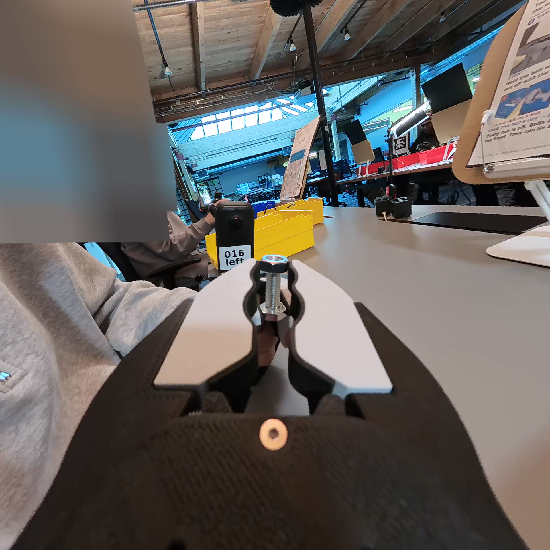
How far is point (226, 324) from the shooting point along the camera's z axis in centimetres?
8.3

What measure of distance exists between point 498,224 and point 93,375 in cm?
74.6

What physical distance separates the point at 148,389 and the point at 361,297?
355 millimetres

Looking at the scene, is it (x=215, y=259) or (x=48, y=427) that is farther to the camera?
(x=215, y=259)

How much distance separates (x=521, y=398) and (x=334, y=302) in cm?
20.8

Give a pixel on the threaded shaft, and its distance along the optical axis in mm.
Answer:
(272, 288), 150 mm

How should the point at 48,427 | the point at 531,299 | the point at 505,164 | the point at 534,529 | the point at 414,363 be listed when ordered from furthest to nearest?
the point at 505,164 > the point at 531,299 > the point at 48,427 > the point at 534,529 > the point at 414,363

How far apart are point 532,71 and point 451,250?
256mm

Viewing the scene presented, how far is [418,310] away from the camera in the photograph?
1.004ft

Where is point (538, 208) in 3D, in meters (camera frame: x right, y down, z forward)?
(0.582, -0.147, 0.511)

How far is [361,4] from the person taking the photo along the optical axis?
4.25m

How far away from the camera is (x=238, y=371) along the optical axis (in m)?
0.07

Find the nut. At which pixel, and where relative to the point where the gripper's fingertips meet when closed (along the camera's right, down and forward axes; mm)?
[272, 309], offset (-1, 30, 7)

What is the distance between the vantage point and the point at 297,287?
0.10 metres

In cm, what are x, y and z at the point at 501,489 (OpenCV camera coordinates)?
(13.7, 13.0, 14.0)

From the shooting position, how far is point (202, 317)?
0.282ft

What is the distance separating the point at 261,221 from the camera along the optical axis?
0.77m

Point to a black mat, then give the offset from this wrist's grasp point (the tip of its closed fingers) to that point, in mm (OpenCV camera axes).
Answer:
(476, 221), offset (464, -115, 385)

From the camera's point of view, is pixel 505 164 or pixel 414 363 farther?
pixel 505 164

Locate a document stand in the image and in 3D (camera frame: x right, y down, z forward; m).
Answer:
[506, 119], at (0.318, -0.215, 0.318)

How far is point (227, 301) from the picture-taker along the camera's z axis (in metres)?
0.09
